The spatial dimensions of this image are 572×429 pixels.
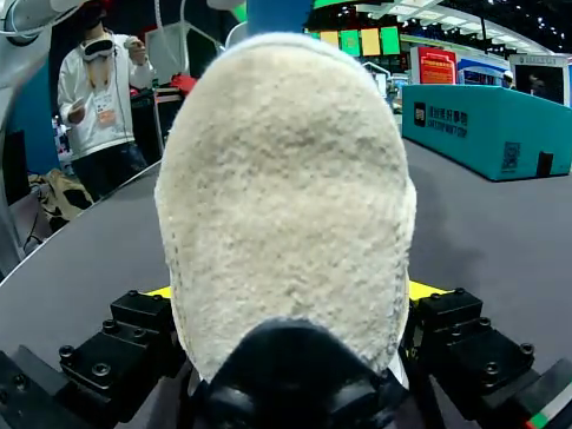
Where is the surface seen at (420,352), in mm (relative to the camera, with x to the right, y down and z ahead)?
(45, 49, 67)

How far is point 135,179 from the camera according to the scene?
17.27 inches

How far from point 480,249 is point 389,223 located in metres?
0.17

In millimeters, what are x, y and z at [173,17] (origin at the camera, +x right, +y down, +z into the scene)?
(-2475, -4133, 3695)

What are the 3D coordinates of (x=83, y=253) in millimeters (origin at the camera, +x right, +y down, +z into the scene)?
(-215, 48, 198)

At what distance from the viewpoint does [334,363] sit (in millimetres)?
48

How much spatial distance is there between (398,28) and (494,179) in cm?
787.3

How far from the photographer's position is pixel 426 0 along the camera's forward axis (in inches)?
178.13

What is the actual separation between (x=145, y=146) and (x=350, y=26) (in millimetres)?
6793

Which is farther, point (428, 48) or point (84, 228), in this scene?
point (428, 48)

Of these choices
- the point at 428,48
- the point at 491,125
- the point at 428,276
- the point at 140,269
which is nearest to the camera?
the point at 428,276

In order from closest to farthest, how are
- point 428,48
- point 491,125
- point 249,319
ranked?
point 249,319, point 491,125, point 428,48

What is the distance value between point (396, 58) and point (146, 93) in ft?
22.64

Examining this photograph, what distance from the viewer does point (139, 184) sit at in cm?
40.5

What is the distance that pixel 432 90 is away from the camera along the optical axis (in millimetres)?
397

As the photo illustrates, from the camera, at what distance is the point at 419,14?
16.226 feet

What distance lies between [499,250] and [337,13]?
7898 mm

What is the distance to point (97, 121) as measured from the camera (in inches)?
34.63

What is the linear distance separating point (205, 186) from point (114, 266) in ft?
0.63

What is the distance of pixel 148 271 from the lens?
0.582ft

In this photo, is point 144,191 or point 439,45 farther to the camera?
point 439,45

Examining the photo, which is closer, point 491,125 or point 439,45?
point 491,125

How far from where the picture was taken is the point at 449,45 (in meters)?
5.18
